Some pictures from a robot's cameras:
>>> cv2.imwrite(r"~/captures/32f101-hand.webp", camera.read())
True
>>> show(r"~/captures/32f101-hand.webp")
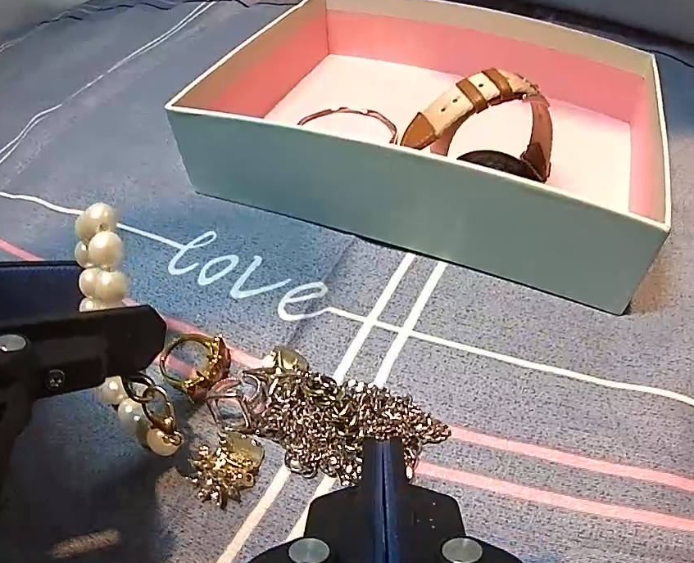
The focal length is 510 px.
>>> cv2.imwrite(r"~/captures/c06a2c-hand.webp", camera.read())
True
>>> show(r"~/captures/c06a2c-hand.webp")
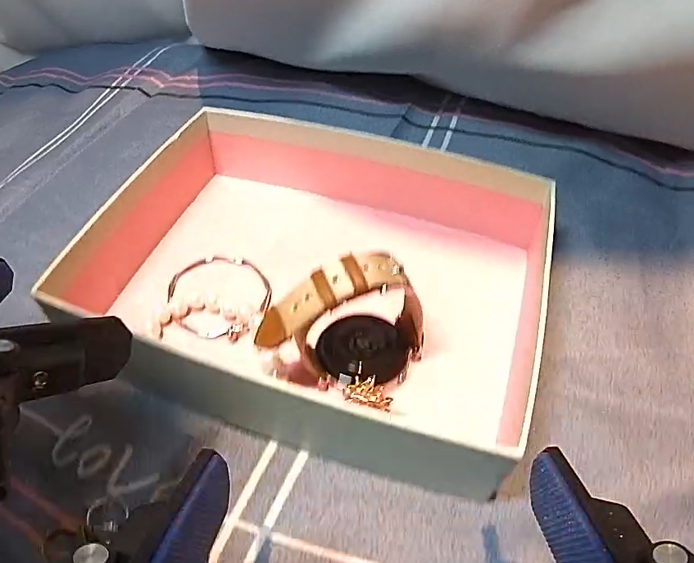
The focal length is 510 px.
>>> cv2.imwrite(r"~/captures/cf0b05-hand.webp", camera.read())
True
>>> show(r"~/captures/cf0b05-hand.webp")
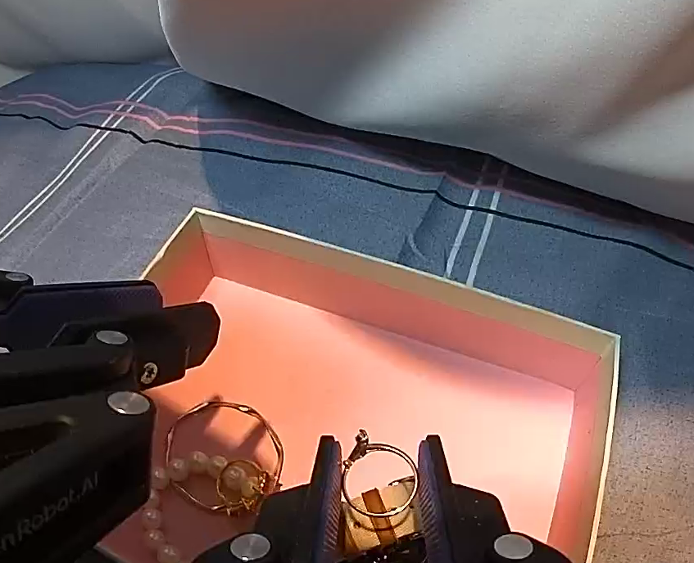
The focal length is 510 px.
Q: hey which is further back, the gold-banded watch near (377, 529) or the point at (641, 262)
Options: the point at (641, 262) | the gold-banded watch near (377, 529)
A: the point at (641, 262)
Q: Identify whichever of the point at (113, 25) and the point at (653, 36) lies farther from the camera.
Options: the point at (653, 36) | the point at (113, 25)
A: the point at (113, 25)
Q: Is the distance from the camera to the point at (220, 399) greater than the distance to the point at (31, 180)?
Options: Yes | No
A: No
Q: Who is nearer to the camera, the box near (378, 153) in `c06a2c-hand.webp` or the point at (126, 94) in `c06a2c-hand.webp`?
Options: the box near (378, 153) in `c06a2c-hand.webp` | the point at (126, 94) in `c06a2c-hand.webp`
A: the box near (378, 153) in `c06a2c-hand.webp`
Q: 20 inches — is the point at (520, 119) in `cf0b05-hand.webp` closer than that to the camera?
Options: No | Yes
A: Yes
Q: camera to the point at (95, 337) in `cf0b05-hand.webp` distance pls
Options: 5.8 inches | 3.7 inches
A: 3.7 inches
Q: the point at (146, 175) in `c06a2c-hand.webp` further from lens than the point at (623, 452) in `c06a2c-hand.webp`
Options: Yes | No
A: Yes
